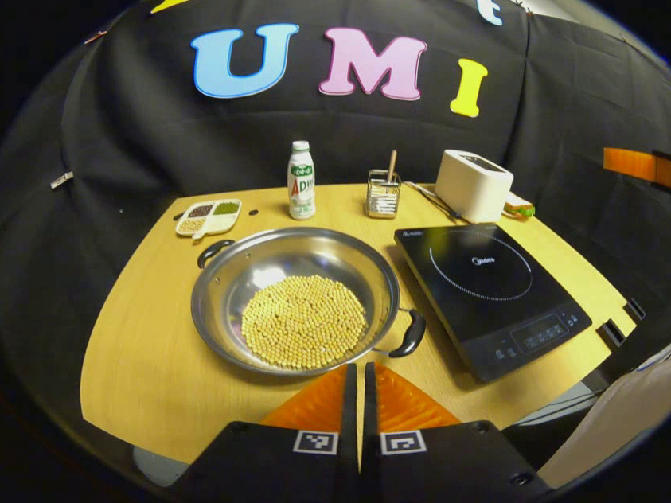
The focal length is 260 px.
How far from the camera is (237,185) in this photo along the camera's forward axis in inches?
31.50

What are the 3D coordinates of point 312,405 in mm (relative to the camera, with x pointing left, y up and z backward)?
(12, -75, -91)

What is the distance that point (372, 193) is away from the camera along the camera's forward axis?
0.607m

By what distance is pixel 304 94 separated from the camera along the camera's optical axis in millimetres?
659

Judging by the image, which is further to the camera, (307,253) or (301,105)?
(301,105)

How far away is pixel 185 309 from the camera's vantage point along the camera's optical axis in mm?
364

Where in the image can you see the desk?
[145, 356]

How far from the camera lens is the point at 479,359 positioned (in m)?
0.247

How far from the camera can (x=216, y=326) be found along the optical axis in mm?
298

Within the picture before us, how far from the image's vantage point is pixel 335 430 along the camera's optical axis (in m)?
0.072

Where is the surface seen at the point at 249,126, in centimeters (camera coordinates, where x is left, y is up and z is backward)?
(28.2, 44.6, -68.6)

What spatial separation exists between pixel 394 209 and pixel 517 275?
0.345 meters

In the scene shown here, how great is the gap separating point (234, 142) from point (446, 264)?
0.733m

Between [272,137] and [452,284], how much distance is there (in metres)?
0.720

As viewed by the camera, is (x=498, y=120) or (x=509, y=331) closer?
(x=509, y=331)

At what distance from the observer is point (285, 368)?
0.285m

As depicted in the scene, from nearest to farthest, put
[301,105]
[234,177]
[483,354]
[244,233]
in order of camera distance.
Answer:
[483,354] → [244,233] → [301,105] → [234,177]

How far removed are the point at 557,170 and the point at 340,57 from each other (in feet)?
3.235
